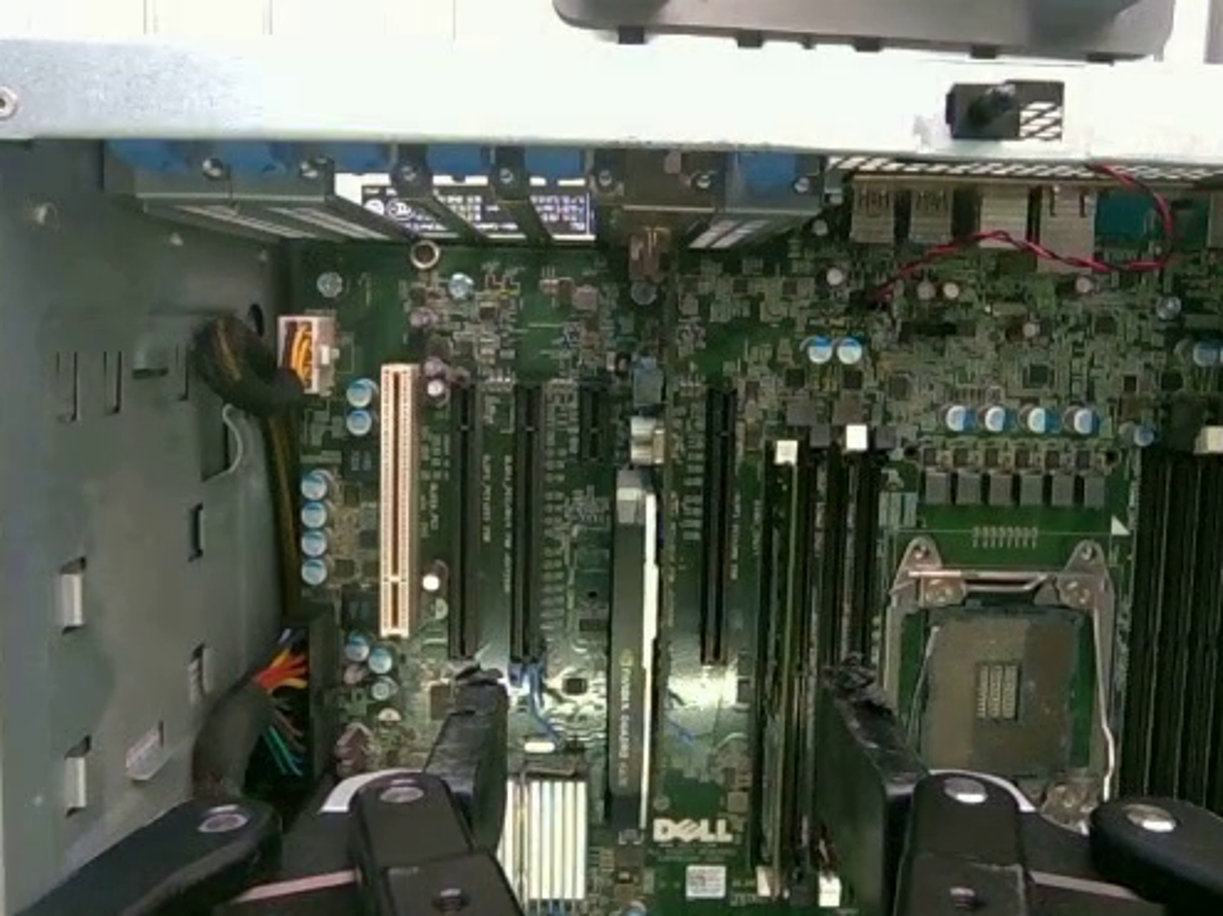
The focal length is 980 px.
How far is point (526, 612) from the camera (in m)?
0.319
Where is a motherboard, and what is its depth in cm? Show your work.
Location: (857, 439)
Edges: (327, 598), (1139, 561)
Size in pixels = sqrt((1139 - 327)^2 + (598 - 561)^2) = 813 px
Physical size ≈ 26.8 cm
Distance = focal length * physical size / size in pixels = 980 * 26.8 / 813 = 32.3 cm
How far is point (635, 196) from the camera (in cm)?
20.3
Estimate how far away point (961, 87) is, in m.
0.162
